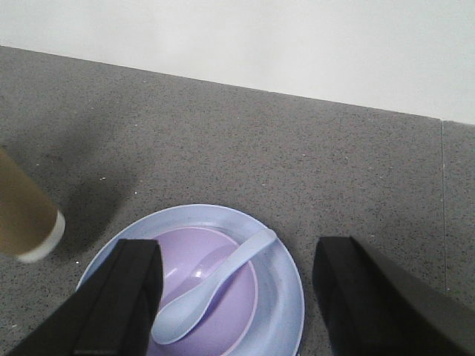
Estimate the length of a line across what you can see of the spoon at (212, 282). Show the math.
True size ≈ 14.9 cm
Opposite edges: (154, 340), (267, 228)
Size in pixels = sqrt((267 - 154)^2 + (340 - 228)^2) = 159 px
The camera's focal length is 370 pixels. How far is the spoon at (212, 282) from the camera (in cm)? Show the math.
Distance = focal length * true size / size in pixels = 370 * 14.9 / 159 = 34.7 cm
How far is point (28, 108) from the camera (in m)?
0.648
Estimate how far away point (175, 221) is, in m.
0.433
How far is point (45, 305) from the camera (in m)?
0.390
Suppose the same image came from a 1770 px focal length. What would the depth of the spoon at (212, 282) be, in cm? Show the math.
Distance = focal length * true size / size in pixels = 1770 * 14.9 / 159 = 165.9 cm
